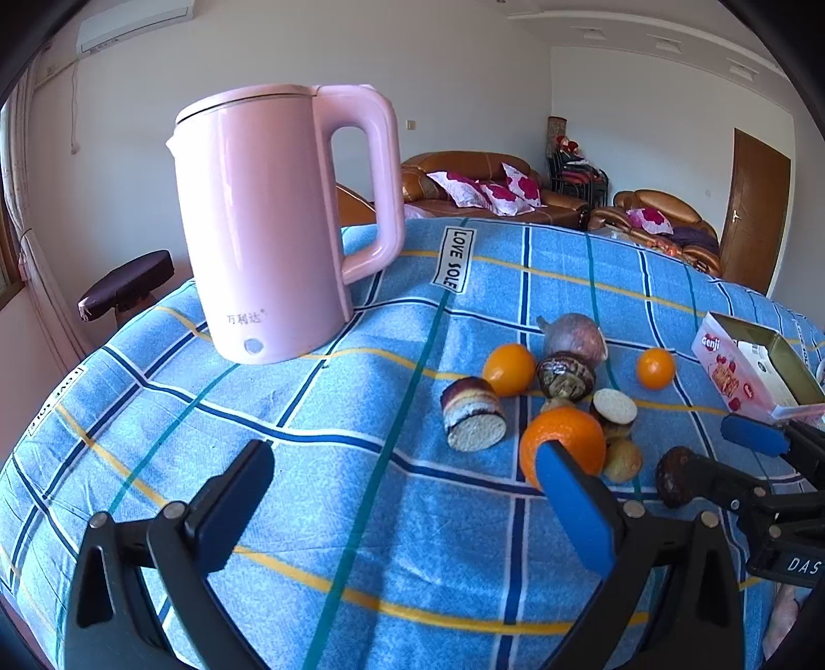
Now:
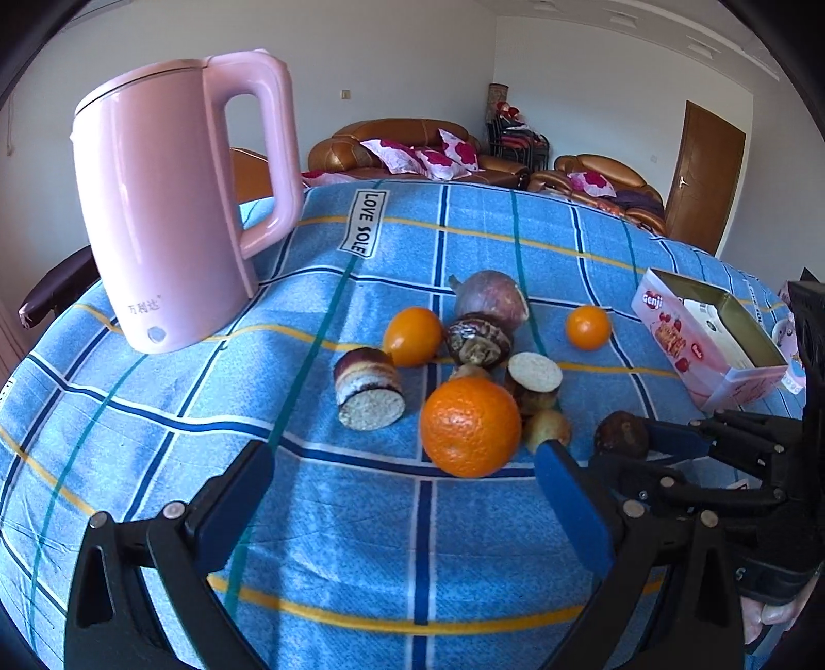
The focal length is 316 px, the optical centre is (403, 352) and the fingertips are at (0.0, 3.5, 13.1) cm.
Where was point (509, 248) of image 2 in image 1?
[586, 291]
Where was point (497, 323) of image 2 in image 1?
[583, 362]
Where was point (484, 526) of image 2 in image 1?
[567, 539]
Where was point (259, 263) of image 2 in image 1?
[354, 289]
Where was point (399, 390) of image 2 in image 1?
[503, 416]
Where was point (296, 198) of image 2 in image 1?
[399, 231]
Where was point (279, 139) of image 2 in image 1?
[386, 174]
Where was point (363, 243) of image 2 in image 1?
[454, 279]
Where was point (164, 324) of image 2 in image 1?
[263, 337]
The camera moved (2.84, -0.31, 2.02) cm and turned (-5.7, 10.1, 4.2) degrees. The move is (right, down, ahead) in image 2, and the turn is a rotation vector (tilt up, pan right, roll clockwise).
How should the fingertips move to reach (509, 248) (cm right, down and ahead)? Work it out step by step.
Same point in image 1: (586, 291)
Lens distortion: too large to triangulate
Estimated depth ≈ 28.9 cm
Right of the camera ≈ 10.6 cm
Down from the camera ≈ -10.4 cm
From the fingertips = (right, down, depth) - fingertips = (10.6, -10.4, 28.9) - (0.0, 3.5, 13.1) = (10.6, -13.9, 15.8) cm
Between the fingers? no
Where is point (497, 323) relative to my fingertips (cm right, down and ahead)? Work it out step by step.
Same point in image 1: (583, 362)
Lens distortion: too large to triangulate
Estimated depth ≈ 17.7 cm
Right of the camera ≈ 5.4 cm
Down from the camera ≈ -1.7 cm
From the fingertips = (right, down, depth) - fingertips = (5.4, -1.7, 17.7) - (0.0, 3.5, 13.1) = (5.4, -5.2, 4.6) cm
Between the fingers? no
